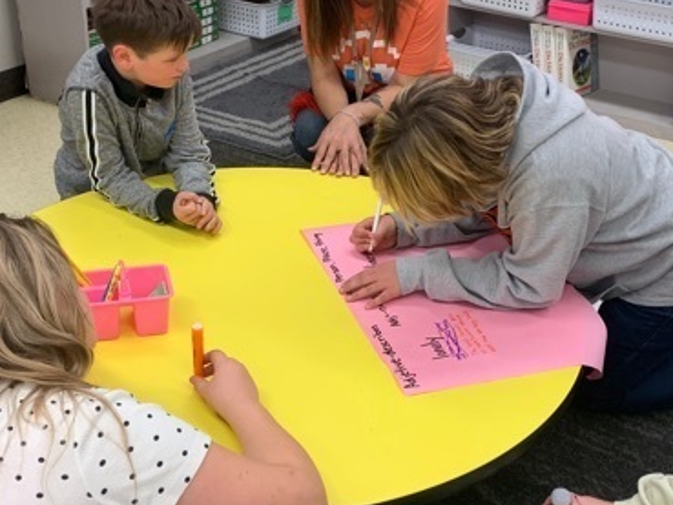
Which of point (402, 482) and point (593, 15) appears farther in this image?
point (593, 15)

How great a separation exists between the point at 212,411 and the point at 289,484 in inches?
9.1

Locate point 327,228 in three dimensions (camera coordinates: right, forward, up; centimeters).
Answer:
(-2, 193, 5)

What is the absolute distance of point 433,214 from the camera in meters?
1.59

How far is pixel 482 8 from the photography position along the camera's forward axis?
3.89 m

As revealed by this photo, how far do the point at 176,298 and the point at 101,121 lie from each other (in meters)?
0.54

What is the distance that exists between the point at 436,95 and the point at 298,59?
2.86 meters

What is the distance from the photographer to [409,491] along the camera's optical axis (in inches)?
50.7

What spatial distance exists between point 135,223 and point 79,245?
0.44 feet

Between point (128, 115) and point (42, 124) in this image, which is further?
point (42, 124)

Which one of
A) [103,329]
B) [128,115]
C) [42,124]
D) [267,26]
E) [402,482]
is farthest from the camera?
[267,26]

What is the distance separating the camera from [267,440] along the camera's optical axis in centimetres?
128

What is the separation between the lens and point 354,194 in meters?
2.09

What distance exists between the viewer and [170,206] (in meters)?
1.93

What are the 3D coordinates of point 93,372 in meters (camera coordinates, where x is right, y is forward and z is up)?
(-0.36, 1.50, -0.18)

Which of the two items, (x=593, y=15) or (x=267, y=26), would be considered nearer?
(x=593, y=15)

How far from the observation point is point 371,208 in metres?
2.03

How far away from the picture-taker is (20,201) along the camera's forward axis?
121 inches

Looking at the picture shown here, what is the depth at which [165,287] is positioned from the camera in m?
1.66

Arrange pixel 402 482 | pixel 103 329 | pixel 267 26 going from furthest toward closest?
pixel 267 26, pixel 103 329, pixel 402 482

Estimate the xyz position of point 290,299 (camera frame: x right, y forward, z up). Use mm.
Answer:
(-76, 1691, -80)

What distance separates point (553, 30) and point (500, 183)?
2341 mm

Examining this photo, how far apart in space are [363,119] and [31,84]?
1786 millimetres
